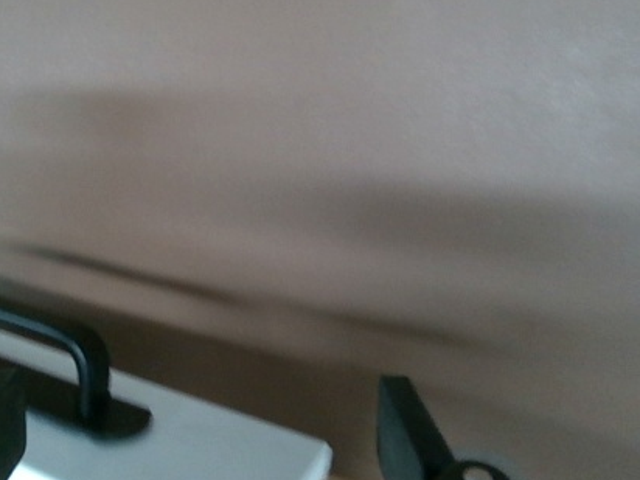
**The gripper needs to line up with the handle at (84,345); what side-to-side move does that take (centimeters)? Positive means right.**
-5.2

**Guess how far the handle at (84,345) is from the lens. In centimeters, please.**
23.5

